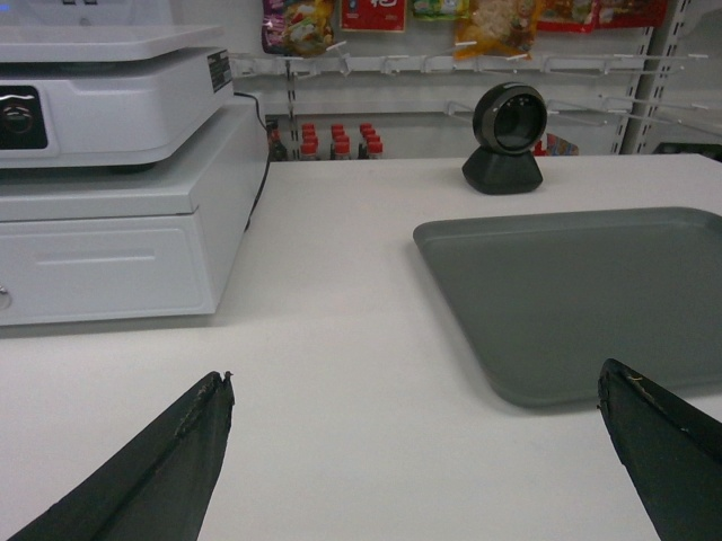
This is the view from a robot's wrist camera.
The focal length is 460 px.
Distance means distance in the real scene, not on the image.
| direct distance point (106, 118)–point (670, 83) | 142.8 cm |
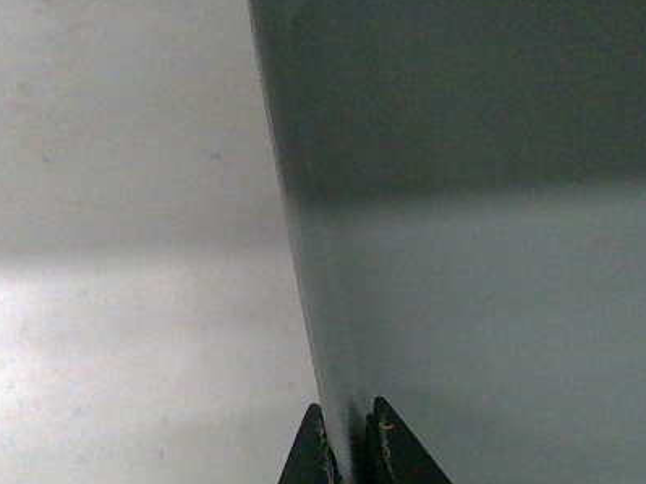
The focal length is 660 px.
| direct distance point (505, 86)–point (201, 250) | 10.6 cm |
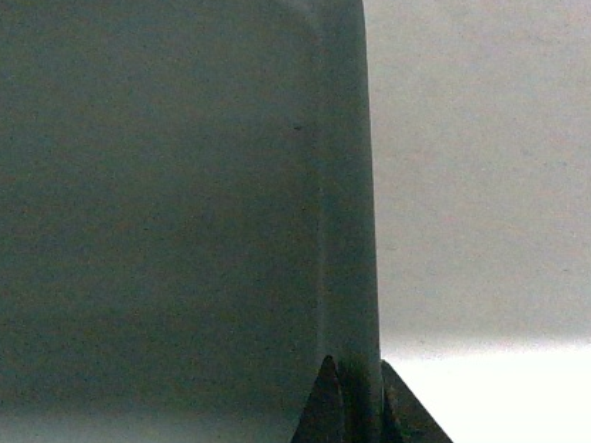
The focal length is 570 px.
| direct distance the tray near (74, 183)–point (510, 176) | 17.1 cm |
